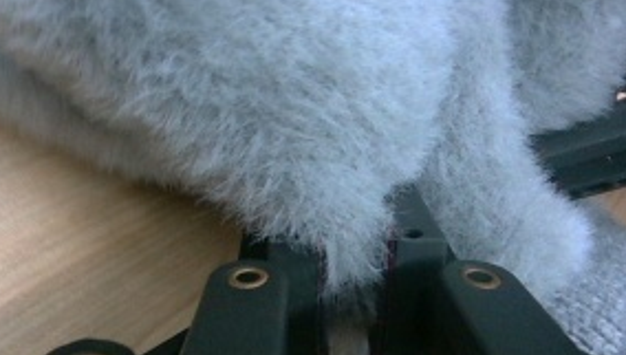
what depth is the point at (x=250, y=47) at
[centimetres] The point at (x=250, y=47) is at a depth of 7.9cm.
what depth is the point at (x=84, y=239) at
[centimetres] The point at (x=84, y=239) is at a depth of 10.7cm.
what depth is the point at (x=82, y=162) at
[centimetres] The point at (x=82, y=162) is at a depth of 11.4cm.
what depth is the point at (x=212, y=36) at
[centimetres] The point at (x=212, y=36) is at a depth of 7.7cm.
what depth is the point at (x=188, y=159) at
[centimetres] The point at (x=188, y=159) is at a depth of 8.1cm.
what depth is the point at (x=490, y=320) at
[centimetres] The point at (x=490, y=320) is at a depth of 6.3cm.
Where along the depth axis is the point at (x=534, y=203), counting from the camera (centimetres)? The distance from the camera to the point at (x=534, y=203) comes out to 10.1cm.
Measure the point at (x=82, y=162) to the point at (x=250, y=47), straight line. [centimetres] From the point at (x=82, y=162) to the point at (x=250, y=47) it is 6.0cm.
